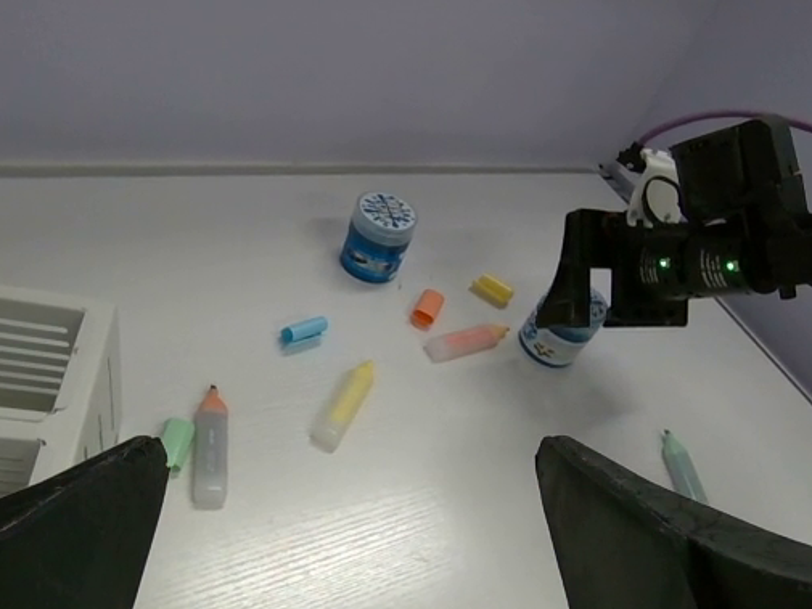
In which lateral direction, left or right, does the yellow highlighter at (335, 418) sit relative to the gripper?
left
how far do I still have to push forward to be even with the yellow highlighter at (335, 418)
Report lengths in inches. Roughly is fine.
9
